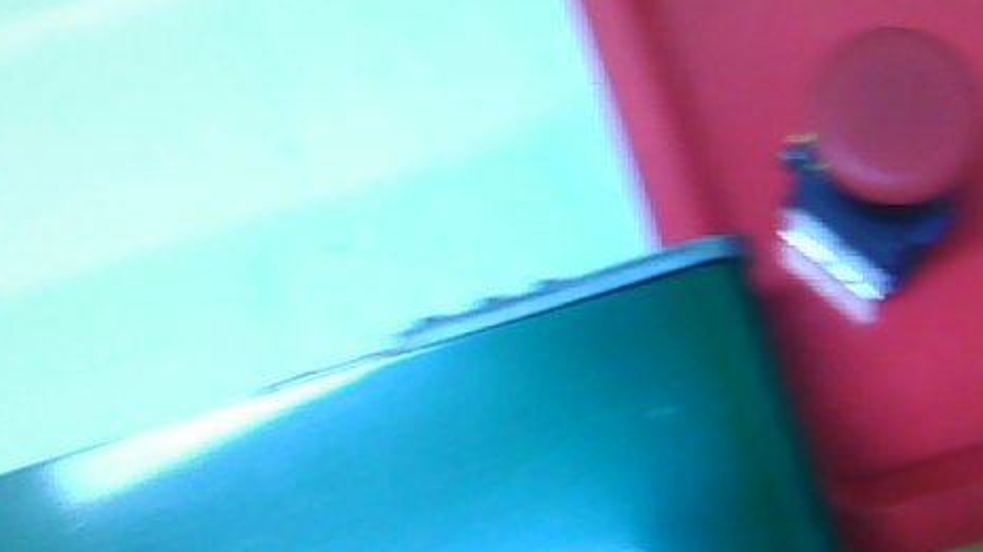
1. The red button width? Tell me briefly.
I'd say 3.4 centimetres.
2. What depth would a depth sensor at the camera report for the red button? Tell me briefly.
Roughly 22.0 centimetres from the viewpoint.
